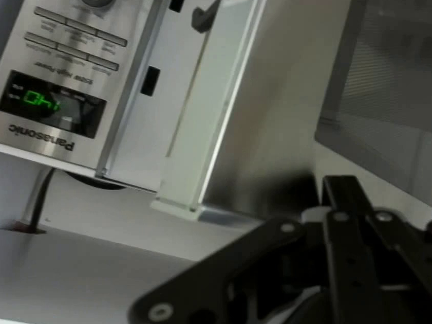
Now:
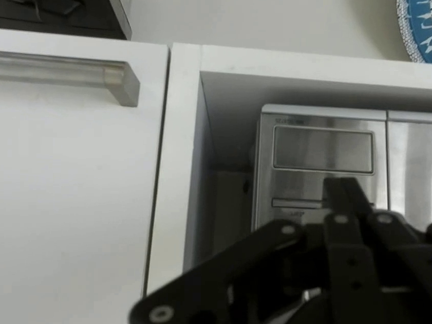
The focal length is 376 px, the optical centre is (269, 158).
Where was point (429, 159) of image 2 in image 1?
out of view
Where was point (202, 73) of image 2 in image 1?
out of view
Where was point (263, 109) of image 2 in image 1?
out of view
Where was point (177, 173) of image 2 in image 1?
out of view
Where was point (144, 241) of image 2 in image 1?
out of view
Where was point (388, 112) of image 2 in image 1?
out of view
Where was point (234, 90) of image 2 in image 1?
out of view
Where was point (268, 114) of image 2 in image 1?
out of view
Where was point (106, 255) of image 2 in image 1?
out of view
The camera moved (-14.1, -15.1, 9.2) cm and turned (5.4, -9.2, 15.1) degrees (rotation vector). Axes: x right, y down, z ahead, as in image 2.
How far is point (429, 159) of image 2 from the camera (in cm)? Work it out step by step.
In image 1: out of view, so can't triangulate
Depth by eye ≈ 25.7 cm
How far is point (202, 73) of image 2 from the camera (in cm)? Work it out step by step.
In image 1: out of view, so can't triangulate
Depth by eye ≈ 24.6 cm
